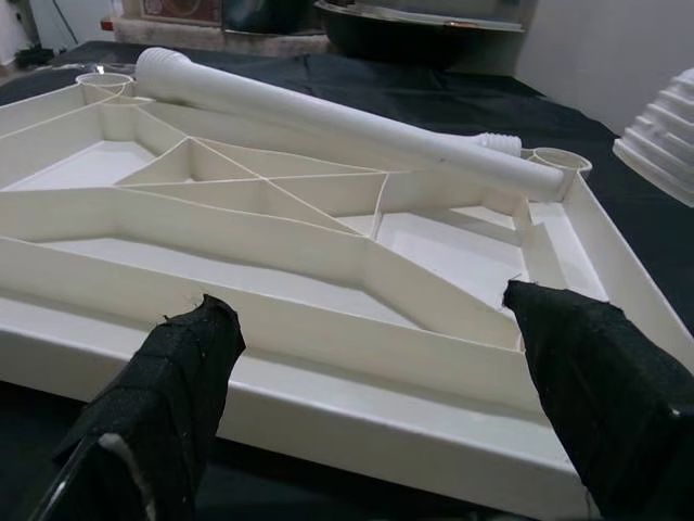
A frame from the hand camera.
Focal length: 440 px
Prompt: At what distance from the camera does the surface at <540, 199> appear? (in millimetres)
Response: 306

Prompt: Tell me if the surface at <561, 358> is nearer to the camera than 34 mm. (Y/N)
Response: N

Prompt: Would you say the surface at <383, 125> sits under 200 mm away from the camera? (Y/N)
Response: N

